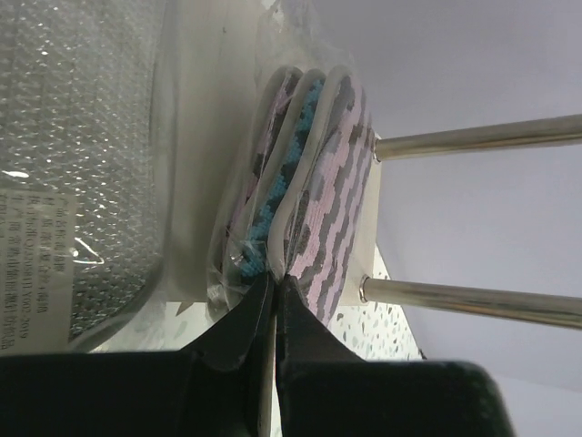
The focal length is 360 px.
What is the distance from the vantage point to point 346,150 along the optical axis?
0.550ft

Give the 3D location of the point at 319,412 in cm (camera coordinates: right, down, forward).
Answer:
(0.2, 1.6, 3.0)

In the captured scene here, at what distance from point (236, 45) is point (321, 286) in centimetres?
15.9

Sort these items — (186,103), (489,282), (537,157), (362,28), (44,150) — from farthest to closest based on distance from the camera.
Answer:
(489,282) > (537,157) > (362,28) > (186,103) > (44,150)

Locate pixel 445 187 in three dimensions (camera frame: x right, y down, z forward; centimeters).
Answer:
(20.8, -4.8, 49.7)

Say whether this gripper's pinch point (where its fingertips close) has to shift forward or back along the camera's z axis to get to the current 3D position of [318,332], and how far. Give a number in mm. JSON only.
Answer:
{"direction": "back", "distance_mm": 63}

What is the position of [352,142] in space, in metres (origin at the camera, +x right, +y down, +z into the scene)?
(0.027, -0.038, 0.172)

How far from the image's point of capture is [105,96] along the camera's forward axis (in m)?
0.150

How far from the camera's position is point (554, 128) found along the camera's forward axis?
31.4 centimetres

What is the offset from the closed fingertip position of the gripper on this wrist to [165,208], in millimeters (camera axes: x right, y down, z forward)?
(-58, -31, 31)

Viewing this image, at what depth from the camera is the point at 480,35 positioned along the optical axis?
33.8cm

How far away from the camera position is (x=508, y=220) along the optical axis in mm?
495

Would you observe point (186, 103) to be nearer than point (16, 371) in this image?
No

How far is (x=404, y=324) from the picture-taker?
28.59 inches

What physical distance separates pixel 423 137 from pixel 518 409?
743mm

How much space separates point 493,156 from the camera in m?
0.434

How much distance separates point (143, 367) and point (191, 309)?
252mm

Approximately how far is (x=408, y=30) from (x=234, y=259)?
332 millimetres

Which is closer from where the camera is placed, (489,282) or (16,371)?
(16,371)

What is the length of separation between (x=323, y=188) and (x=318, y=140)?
0.021 metres

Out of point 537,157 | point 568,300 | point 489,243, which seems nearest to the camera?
point 568,300

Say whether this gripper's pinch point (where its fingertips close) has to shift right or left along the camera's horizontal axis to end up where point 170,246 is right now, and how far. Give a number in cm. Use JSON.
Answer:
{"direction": "left", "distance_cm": 5.8}

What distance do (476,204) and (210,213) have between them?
421mm

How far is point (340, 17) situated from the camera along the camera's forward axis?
1.221 feet

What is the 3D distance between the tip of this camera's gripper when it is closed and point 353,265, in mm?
225

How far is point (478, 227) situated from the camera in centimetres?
52.7
